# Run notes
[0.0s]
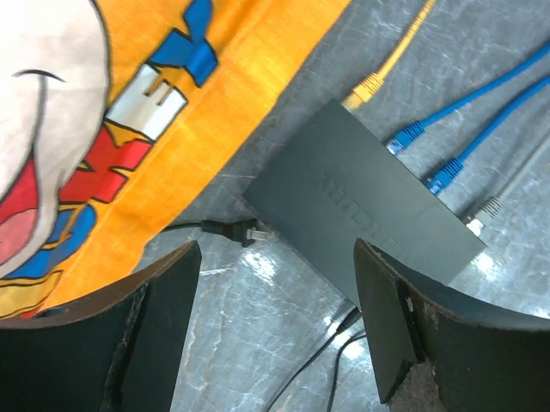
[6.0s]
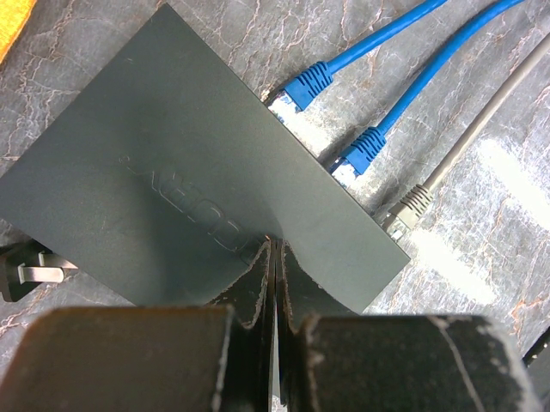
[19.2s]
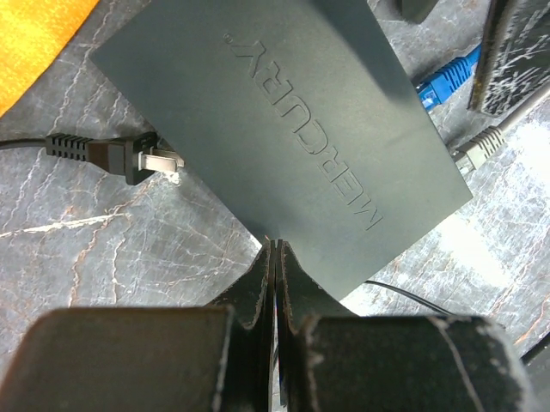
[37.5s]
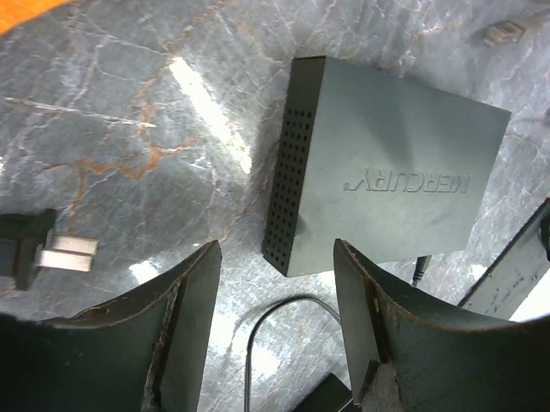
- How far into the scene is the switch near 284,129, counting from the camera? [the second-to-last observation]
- 5.7 in
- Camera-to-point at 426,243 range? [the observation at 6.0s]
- 8.0 in
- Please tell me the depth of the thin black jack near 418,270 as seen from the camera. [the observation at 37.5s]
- 10.3 in
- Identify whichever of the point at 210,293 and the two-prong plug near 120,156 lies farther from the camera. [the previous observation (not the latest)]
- the point at 210,293
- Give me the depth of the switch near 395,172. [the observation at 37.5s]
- 7.0 in
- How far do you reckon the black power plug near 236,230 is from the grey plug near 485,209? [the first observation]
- 7.5 in
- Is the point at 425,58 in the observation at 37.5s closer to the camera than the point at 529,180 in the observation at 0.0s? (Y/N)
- Y
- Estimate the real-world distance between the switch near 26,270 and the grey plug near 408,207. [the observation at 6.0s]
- 6.9 in
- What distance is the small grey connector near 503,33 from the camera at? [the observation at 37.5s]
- 9.0 in
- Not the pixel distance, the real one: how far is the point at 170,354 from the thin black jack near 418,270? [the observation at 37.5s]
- 8.8 in
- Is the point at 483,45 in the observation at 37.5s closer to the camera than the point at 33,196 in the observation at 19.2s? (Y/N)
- N
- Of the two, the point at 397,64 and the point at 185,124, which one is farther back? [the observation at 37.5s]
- the point at 397,64
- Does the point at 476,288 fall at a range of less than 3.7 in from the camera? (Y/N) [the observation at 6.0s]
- N
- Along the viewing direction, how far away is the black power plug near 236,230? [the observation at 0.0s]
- 10.0 in
